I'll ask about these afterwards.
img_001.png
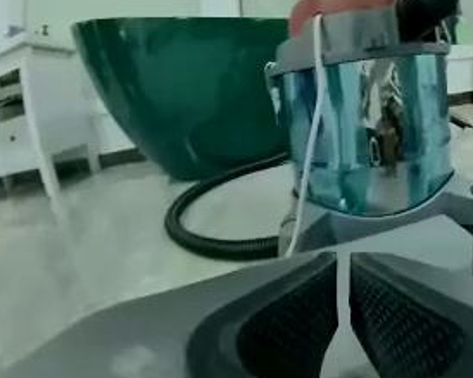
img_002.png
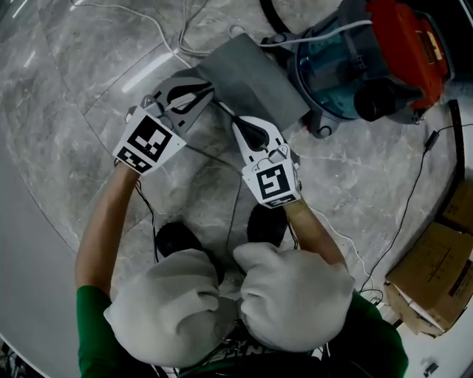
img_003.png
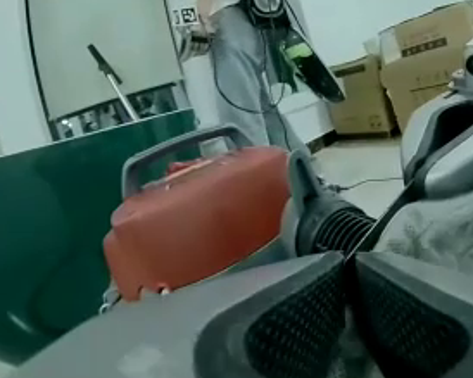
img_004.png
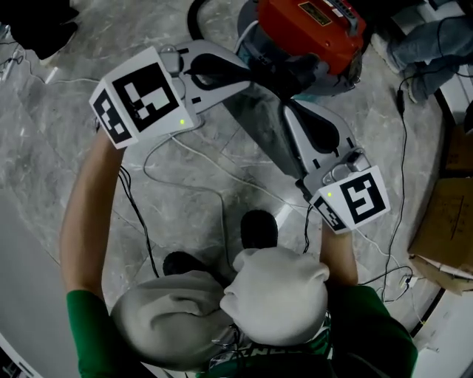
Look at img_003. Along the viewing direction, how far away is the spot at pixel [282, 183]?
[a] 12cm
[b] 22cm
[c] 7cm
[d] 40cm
[b] 22cm
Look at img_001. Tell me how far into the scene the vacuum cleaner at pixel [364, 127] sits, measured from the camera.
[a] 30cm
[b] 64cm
[a] 30cm
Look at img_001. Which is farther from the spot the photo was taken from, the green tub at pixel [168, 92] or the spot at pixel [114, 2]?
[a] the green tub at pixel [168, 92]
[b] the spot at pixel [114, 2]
[b] the spot at pixel [114, 2]
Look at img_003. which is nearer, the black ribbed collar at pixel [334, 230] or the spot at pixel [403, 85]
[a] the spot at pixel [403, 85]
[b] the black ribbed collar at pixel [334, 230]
[b] the black ribbed collar at pixel [334, 230]
